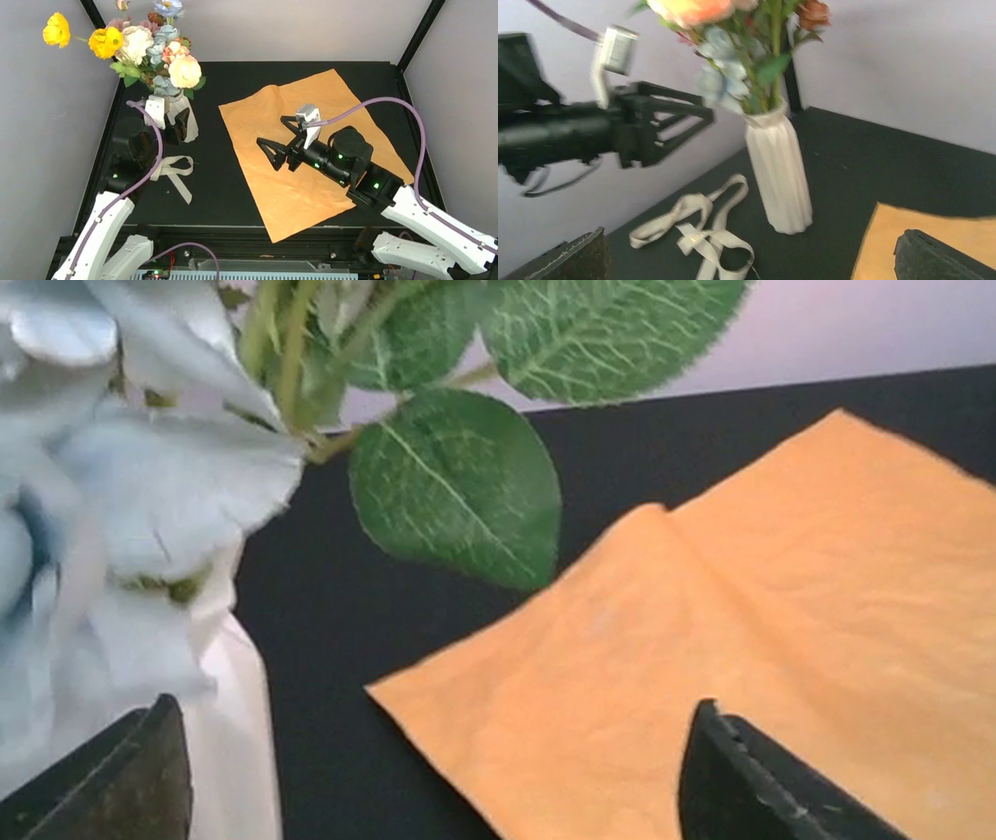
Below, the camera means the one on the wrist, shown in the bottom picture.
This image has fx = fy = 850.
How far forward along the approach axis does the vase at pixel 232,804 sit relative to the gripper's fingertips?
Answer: Around 9.2 centimeters forward.
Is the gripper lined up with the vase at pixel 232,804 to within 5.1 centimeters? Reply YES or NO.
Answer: NO
